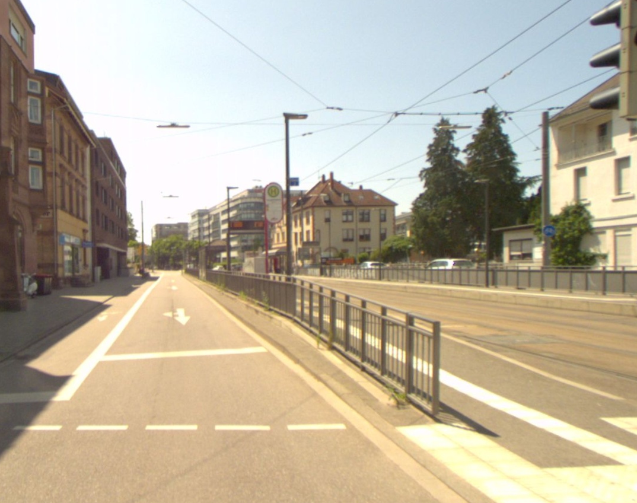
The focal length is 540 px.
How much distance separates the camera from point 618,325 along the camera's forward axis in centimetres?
1472

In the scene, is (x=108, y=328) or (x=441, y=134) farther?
(x=441, y=134)

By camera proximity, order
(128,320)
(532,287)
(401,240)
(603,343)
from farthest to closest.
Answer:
(401,240), (532,287), (128,320), (603,343)

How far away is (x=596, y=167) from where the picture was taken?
1459 inches

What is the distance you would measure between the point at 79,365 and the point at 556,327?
10866mm

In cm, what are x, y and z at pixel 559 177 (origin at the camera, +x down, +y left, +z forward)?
(-458, -1421, 4000)

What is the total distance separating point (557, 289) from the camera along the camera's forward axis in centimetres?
2227

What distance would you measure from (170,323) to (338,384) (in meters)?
8.61

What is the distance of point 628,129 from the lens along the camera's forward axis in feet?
12.4

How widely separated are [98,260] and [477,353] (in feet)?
146

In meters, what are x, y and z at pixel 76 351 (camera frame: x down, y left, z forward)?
(2.03, 4.94, 10.08)

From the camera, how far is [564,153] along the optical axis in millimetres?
39850

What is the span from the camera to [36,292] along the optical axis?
22.0 m

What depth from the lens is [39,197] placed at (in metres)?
25.1

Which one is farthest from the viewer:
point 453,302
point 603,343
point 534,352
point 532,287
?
point 532,287

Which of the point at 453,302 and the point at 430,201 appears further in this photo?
the point at 430,201

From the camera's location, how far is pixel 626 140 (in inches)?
154

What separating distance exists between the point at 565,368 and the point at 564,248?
31.6 m

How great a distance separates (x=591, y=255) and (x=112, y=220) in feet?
151

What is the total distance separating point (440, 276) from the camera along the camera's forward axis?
99.8 ft

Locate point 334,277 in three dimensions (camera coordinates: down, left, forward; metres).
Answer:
(1.99, -0.57, 42.21)

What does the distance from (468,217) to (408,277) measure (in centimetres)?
2891

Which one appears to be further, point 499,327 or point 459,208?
point 459,208
